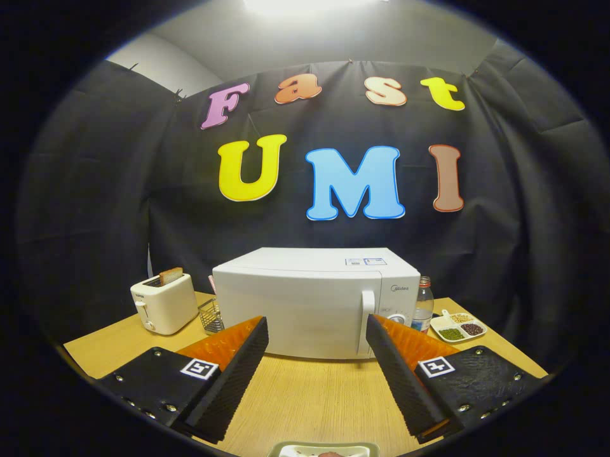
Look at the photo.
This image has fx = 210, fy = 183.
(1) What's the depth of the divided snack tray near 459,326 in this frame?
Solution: Roughly 39.0 centimeters from the viewpoint.
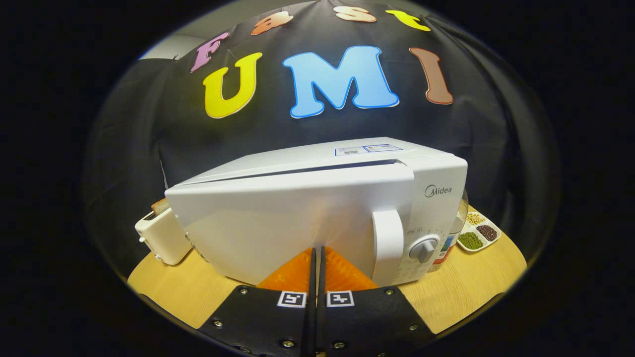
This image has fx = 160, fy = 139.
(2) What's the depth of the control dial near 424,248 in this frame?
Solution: Roughly 14.3 centimeters from the viewpoint.
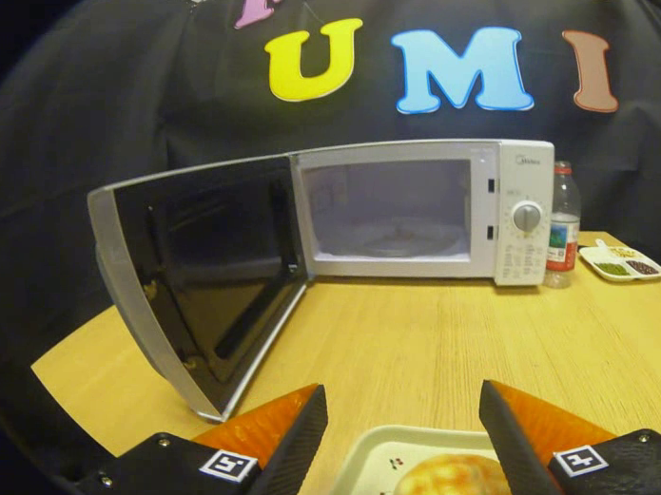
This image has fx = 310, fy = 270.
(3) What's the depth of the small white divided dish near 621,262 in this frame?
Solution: Roughly 38.6 centimeters from the viewpoint.
